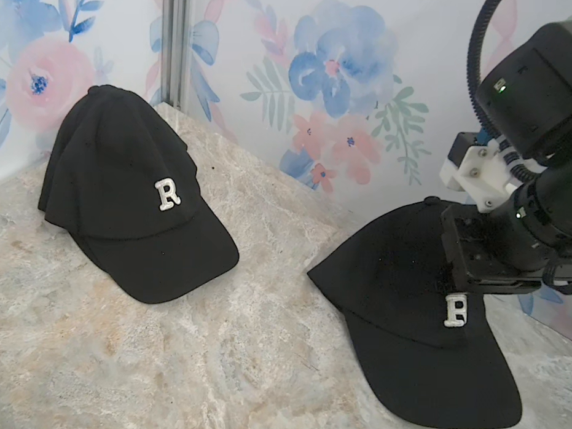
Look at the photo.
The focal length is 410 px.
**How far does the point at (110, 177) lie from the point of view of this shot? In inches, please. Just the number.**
17.8

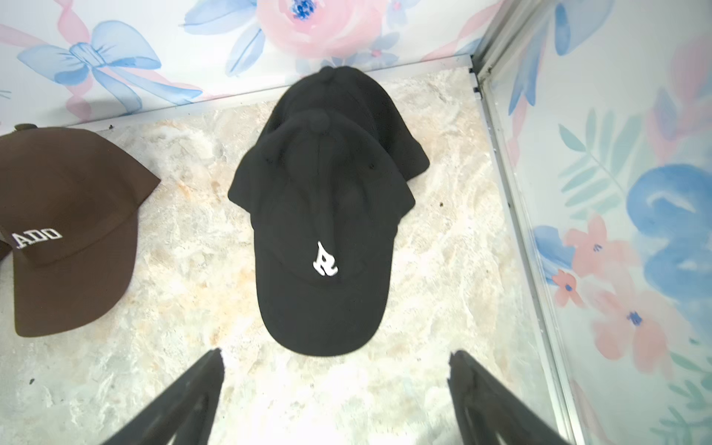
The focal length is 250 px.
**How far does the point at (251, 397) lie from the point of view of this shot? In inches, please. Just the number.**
11.7

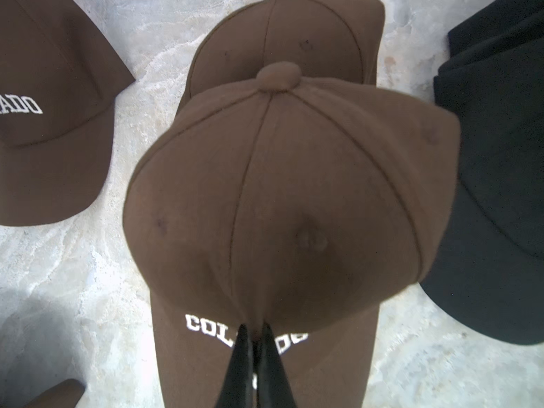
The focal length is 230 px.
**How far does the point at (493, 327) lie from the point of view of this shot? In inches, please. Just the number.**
8.9

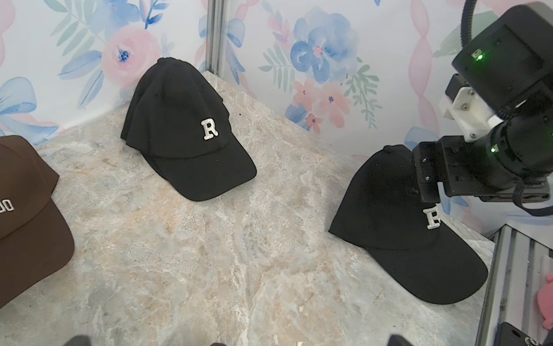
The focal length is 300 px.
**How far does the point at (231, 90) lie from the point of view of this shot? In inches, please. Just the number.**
29.1

